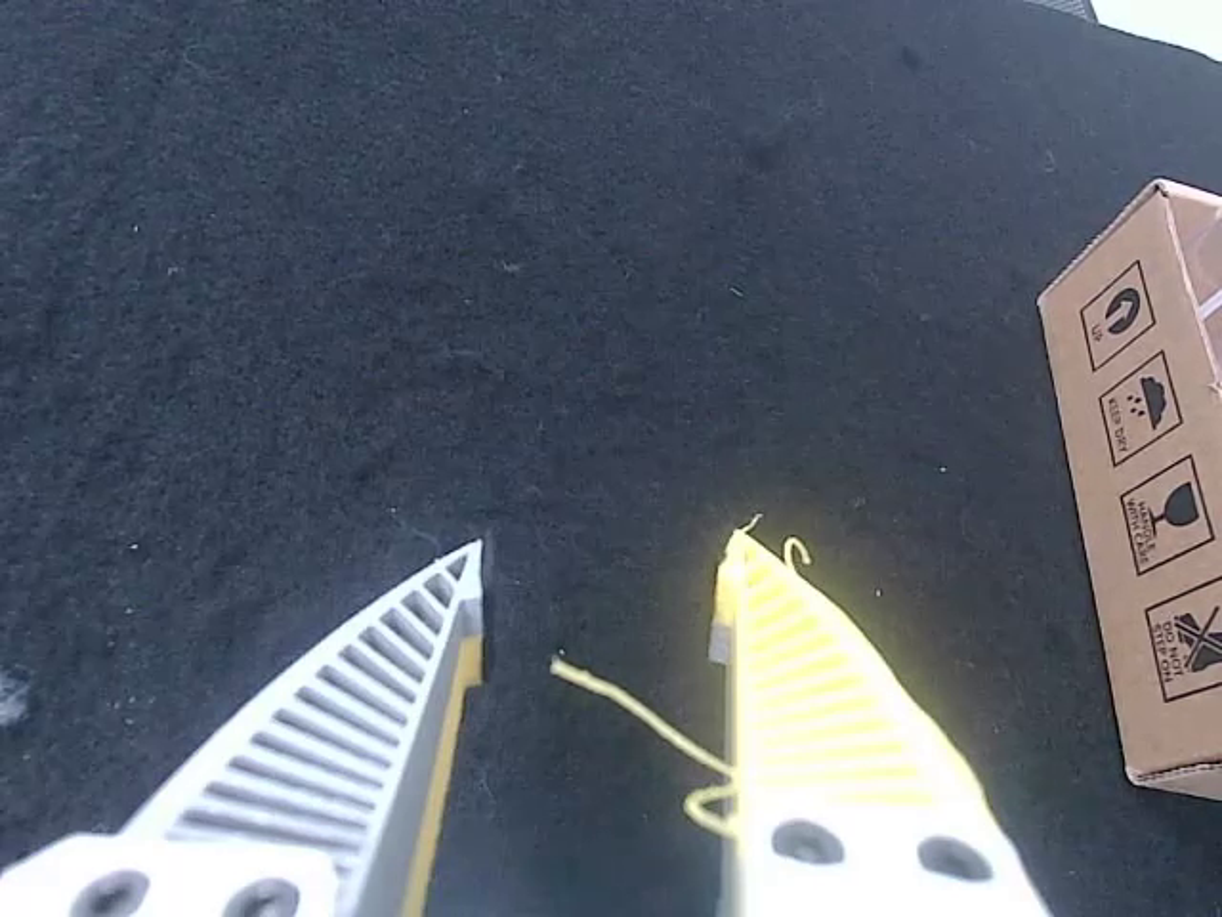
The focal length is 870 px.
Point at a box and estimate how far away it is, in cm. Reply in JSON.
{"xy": [1131, 319], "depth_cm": 23.7}
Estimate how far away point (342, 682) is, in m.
0.101
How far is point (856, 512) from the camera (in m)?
0.227
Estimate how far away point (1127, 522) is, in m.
0.224
